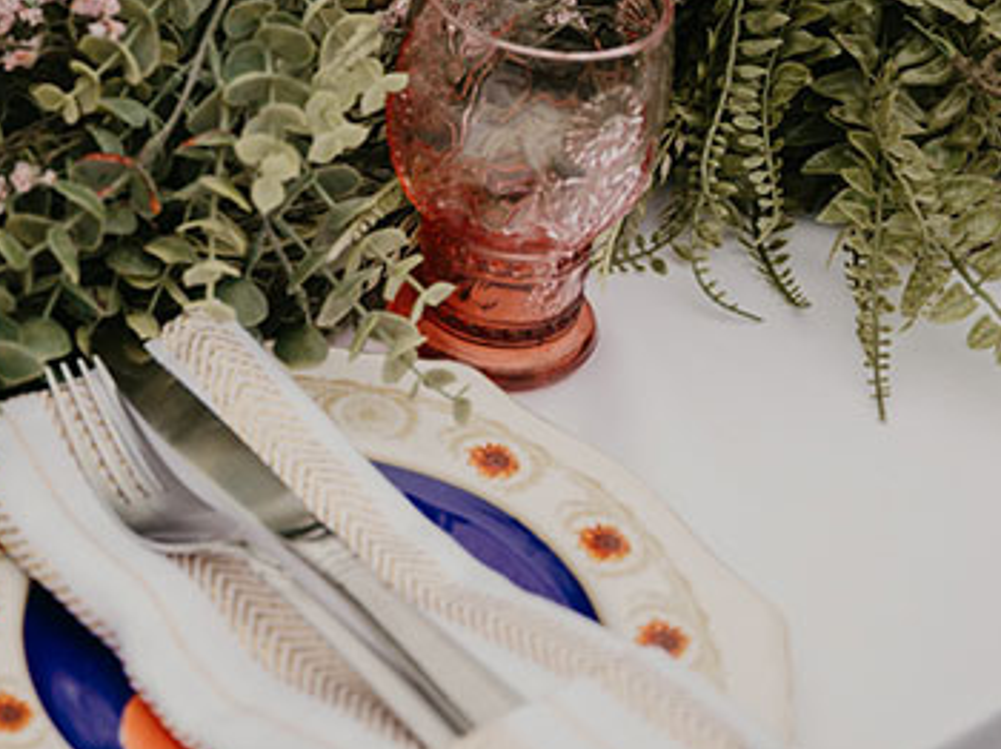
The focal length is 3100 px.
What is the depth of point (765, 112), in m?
1.036
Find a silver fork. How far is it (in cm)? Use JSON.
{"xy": [227, 533], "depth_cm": 86.5}
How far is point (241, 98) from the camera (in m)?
0.905
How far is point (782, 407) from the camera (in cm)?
99.2
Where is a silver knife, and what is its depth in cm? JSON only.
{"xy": [318, 550], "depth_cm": 85.5}
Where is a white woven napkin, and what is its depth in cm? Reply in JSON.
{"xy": [310, 701], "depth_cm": 81.7}
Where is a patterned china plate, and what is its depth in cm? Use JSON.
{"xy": [459, 475], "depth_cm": 91.2}
